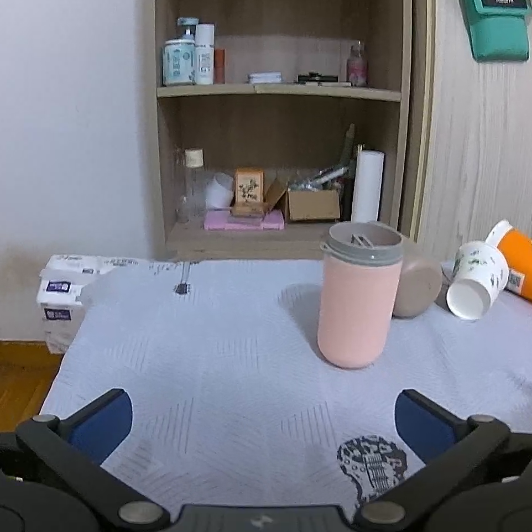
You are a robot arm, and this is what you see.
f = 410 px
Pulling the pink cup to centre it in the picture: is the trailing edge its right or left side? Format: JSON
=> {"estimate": "right"}
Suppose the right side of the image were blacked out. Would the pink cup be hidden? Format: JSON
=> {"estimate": "yes"}
